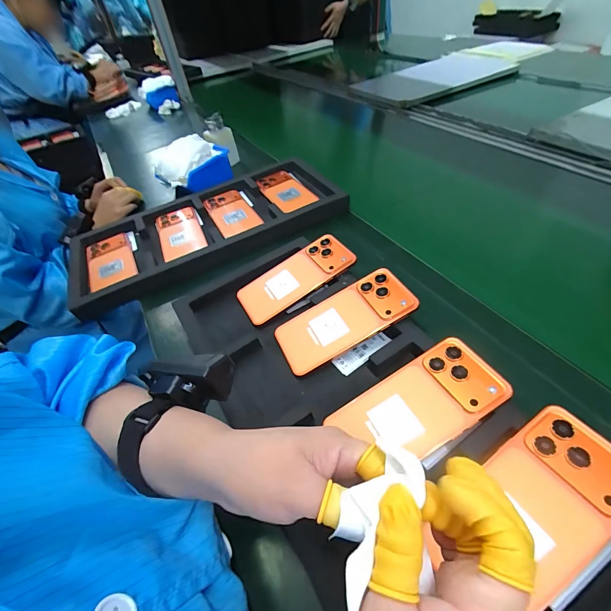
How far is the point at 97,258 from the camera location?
0.575 meters

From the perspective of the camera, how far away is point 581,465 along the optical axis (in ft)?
0.795

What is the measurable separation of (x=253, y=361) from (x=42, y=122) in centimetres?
163.9

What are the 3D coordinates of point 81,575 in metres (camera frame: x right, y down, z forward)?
(-0.112, 0.136, 0.162)

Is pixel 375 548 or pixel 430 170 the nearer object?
pixel 375 548

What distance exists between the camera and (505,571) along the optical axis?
0.126 metres

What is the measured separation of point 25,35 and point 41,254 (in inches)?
48.22

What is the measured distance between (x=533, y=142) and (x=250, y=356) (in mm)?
779

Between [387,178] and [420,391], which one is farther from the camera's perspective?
[387,178]

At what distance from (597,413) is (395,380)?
0.184 meters

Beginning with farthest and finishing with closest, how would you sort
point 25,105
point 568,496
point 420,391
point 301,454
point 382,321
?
point 25,105
point 382,321
point 420,391
point 568,496
point 301,454

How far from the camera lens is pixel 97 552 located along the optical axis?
0.172 m

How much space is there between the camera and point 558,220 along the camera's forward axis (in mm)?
723

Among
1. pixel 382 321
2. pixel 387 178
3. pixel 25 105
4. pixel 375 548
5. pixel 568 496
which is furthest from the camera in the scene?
pixel 25 105

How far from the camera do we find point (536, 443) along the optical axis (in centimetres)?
25.9

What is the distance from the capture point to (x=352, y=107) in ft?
3.576

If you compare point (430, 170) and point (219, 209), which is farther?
point (430, 170)

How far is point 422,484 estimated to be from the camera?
0.162 meters

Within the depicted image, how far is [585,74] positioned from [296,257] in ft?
5.017

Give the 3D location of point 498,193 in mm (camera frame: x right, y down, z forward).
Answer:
(472, -273, 789)

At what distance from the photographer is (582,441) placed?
0.818ft

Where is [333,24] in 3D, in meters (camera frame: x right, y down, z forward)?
(0.158, -1.582, 1.818)

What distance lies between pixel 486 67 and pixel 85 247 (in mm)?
1461
